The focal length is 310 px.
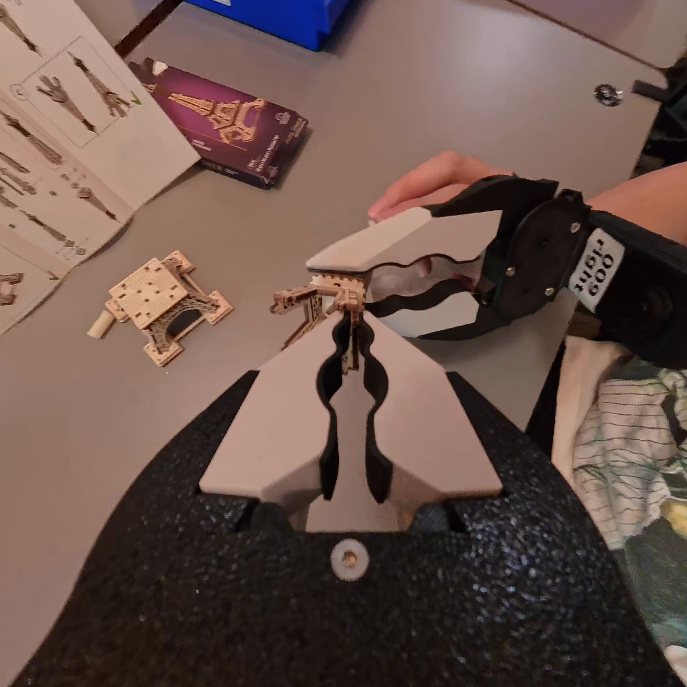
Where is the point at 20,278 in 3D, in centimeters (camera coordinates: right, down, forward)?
(-28.5, -5.7, 28.5)

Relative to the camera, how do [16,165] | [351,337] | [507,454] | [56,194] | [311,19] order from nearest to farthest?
[507,454] → [351,337] → [16,165] → [56,194] → [311,19]

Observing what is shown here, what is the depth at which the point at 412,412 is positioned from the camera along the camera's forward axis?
0.269ft

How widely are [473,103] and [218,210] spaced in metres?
0.328

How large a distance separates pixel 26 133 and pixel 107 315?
15.2 centimetres

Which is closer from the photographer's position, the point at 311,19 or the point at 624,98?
the point at 311,19

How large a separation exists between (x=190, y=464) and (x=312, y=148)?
1.232 ft

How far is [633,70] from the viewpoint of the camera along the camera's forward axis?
39.2 cm

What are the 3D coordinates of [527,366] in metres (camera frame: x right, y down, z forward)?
(0.182, 0.023, 0.301)

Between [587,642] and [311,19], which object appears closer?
[587,642]

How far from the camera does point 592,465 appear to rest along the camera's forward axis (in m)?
0.307

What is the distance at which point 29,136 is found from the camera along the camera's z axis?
261mm

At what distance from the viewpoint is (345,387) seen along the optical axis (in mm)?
292

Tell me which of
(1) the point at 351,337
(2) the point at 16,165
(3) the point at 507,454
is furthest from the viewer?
(2) the point at 16,165

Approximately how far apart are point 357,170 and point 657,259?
0.292 m

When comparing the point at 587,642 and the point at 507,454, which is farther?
the point at 507,454

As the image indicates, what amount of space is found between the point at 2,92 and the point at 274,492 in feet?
1.236

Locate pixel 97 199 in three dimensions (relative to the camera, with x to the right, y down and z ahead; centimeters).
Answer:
(-23.0, -13.6, 30.1)

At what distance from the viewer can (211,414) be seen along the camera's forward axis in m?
0.082

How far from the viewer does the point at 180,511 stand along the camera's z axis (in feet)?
0.200

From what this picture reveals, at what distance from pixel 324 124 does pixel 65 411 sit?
15.39 inches

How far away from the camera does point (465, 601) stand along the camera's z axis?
0.045 meters

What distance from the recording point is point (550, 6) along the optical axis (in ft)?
1.380
